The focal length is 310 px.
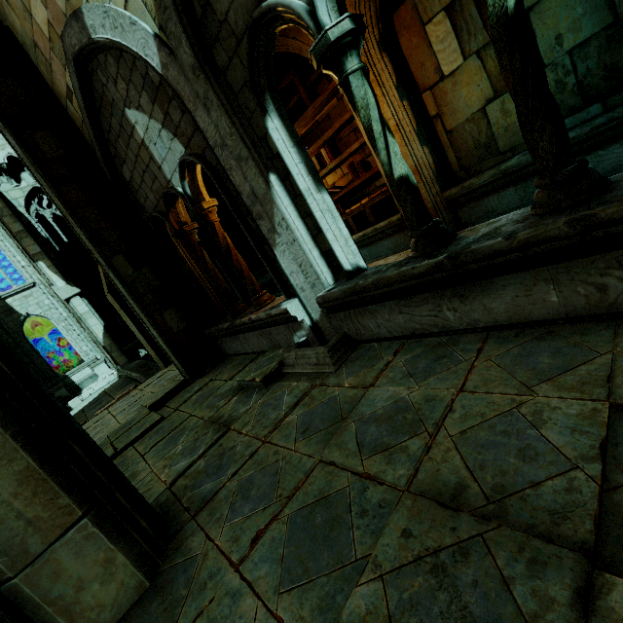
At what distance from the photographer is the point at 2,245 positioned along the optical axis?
19703 mm

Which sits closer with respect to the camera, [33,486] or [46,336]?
[33,486]

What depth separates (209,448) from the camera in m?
3.42

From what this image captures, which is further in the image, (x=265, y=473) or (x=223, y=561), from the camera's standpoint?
(x=265, y=473)

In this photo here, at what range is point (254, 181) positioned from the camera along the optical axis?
141 inches

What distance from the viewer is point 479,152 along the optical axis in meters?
5.27

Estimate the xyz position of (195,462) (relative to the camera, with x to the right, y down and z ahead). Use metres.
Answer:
(-1.23, 1.61, 3.31)

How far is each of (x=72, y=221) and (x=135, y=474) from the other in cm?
490

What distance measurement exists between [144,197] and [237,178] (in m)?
3.12

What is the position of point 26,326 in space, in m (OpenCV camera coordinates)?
(-23.65, 1.25, 25.88)

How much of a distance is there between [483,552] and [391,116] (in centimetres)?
585

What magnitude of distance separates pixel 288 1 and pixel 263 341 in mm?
4223

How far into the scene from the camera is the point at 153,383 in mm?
8906

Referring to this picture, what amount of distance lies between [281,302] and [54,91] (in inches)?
234

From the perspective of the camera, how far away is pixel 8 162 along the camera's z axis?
792 inches

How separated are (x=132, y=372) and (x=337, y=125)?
10.9 metres

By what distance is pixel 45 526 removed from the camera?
184 centimetres

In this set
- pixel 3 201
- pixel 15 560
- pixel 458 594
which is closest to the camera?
pixel 458 594

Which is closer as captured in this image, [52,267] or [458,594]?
[458,594]

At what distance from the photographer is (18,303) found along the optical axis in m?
19.7

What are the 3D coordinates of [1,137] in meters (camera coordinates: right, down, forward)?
(-19.32, -10.83, 19.41)

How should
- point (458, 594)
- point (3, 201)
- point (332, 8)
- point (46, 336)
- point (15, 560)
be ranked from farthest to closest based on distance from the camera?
point (46, 336) → point (3, 201) → point (332, 8) → point (15, 560) → point (458, 594)

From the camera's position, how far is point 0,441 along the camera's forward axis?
1785 millimetres
